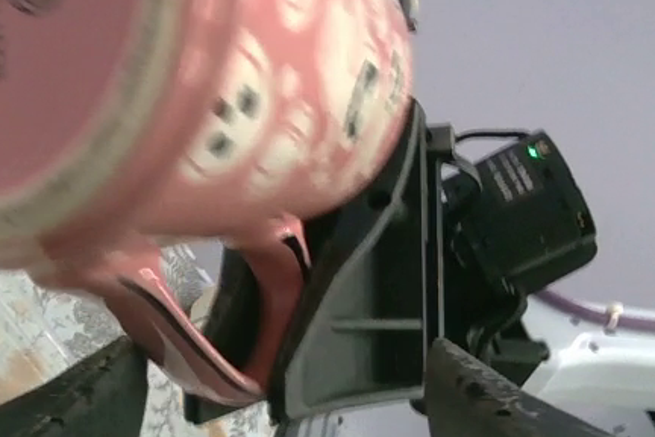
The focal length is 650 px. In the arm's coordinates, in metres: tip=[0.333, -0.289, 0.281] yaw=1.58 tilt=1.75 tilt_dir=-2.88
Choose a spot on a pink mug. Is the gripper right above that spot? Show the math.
Pink mug: at (97, 79)
Spot straight below the gripper: (235, 377)
Gap right in the picture ≈ -0.071 m
Gap up in the picture ≈ -0.037 m, after correcting for the viewing angle (in raw pixels, the point is above the landing spot)
Picture right, in the arm's axes = (cos(yaw), sin(yaw)) = (cos(1.58), sin(1.58)) = (-0.009, 1.000)
Picture up, in the arm's axes = (-sin(yaw), cos(yaw)) = (-1.000, -0.009)
Move = gap right × picture right + gap up × picture up = -0.071 × (-0.009, 1.000) + (-0.037) × (-1.000, -0.009) = (0.038, -0.071) m
Goal = tip + move = (0.333, -0.289) + (0.038, -0.071) = (0.371, -0.360) m
Length of the move = √(0.038² + (-0.071)²) = 0.081 m
Lined up (within 0.02 m)? 0.081 ≥ 0.02, so no
